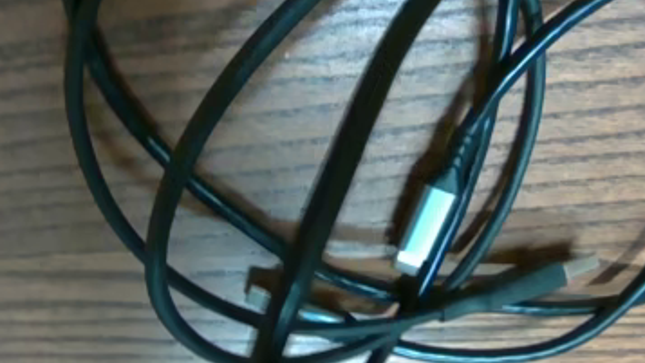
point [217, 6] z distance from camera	14.1 centimeters
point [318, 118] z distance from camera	15.3 centimeters
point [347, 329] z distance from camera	16.3 centimeters
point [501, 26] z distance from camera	14.5 centimeters
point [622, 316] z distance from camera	18.6 centimeters
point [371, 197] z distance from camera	16.2 centimeters
